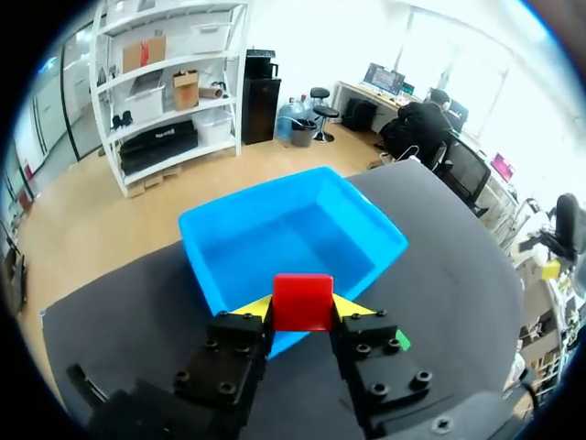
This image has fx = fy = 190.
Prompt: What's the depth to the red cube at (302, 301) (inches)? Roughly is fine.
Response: 4

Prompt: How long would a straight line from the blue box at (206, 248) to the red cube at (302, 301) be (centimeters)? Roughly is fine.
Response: 18

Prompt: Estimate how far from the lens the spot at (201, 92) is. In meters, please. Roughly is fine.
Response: 1.11

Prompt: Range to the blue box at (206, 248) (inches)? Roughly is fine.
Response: 9

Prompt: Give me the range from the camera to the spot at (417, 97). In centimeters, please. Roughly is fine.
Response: 205

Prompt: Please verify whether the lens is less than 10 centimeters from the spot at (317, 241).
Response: no

